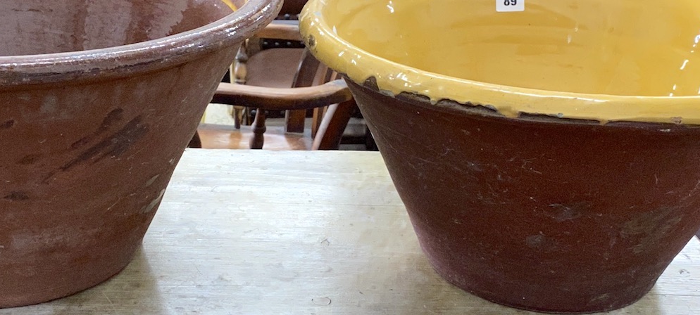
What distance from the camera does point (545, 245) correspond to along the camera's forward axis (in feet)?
2.18

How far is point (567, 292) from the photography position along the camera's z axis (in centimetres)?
71

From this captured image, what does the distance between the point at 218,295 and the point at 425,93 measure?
0.90ft

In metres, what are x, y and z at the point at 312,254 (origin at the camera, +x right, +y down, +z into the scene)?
(-0.04, 0.09, 0.80)

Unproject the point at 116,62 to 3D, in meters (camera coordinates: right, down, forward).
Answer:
(-0.14, -0.06, 0.51)

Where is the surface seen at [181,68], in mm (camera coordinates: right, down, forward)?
(-116, -61, 578)

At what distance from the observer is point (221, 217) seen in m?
0.85

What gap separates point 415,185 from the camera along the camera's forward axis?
0.69 meters

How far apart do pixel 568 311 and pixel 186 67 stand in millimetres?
373

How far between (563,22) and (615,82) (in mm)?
79

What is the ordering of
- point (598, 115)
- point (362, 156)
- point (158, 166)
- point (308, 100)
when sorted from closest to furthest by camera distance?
point (598, 115), point (158, 166), point (362, 156), point (308, 100)

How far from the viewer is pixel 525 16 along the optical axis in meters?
0.88

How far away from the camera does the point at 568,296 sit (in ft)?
2.33

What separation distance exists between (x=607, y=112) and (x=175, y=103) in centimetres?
29

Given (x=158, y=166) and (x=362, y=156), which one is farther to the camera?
(x=362, y=156)

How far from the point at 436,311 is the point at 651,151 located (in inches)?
9.0

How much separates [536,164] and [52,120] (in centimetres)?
32

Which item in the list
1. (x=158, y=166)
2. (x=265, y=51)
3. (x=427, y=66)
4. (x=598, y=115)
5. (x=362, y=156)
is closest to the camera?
(x=598, y=115)

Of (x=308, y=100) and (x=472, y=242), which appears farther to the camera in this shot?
(x=308, y=100)

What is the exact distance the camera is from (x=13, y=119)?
1.71 ft

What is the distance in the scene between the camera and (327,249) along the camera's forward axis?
2.65ft

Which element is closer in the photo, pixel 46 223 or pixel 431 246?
pixel 46 223

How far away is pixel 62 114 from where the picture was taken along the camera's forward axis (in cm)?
53
